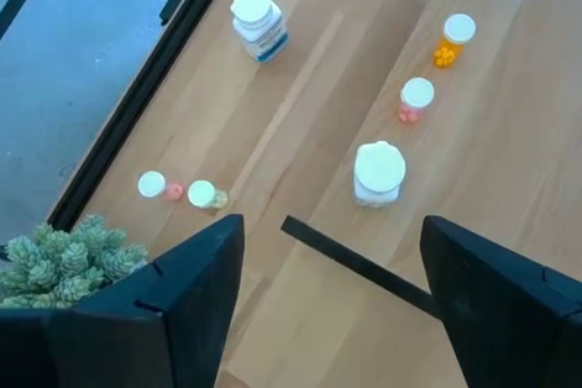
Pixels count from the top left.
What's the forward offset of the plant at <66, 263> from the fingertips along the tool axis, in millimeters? 190 mm
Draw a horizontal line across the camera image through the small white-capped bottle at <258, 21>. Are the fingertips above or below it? below
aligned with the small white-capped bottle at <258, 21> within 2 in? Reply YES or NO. NO
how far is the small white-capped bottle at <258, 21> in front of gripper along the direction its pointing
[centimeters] 33.9 cm
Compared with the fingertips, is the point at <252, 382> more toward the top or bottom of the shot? bottom
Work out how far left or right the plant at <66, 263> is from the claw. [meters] left 0.205 m
